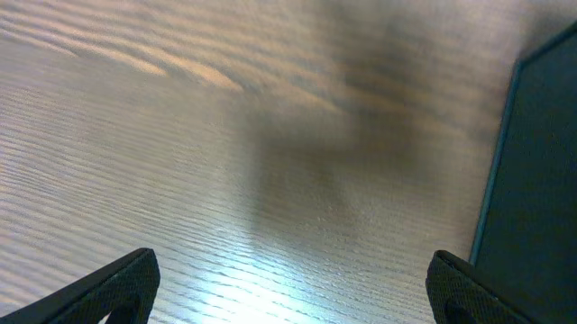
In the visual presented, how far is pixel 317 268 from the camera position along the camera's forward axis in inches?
7.46

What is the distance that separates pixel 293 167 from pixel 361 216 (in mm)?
56

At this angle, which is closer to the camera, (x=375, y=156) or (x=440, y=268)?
(x=440, y=268)

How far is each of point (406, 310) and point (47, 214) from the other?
251mm

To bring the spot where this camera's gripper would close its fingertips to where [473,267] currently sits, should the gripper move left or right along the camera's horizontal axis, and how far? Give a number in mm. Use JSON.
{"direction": "right", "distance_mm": 50}

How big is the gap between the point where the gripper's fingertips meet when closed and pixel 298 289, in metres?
0.105

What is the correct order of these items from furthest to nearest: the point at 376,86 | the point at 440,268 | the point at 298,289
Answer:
the point at 376,86 > the point at 298,289 > the point at 440,268

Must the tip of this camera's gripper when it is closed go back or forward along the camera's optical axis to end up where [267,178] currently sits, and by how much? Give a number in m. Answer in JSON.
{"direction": "forward", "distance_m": 0.106}

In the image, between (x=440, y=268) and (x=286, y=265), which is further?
(x=286, y=265)

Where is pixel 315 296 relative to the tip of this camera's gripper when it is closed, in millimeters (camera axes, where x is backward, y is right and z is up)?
(-92, 16, -52)

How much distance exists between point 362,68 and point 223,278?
174mm

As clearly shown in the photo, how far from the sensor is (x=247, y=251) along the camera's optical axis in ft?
0.634

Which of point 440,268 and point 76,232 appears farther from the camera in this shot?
point 76,232

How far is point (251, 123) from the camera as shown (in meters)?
0.208

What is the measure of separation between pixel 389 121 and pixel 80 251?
230 mm

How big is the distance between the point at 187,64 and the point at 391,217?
0.182m

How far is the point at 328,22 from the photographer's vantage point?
0.219 meters

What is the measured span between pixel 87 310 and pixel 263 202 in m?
0.136

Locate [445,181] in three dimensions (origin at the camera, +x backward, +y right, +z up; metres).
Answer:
(-0.196, 0.104, -0.013)

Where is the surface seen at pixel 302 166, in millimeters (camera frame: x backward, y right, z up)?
(-201, 8, -3)

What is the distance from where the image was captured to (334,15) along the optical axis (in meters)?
0.219

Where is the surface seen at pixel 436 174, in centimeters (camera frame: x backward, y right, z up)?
(-19.7, 9.8, -0.8)

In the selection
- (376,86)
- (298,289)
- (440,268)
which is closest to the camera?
(440,268)

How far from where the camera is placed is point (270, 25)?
8.67 inches

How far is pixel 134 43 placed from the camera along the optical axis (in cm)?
22.2

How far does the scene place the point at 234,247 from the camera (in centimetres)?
19.4

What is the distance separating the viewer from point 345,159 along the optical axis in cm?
20.1
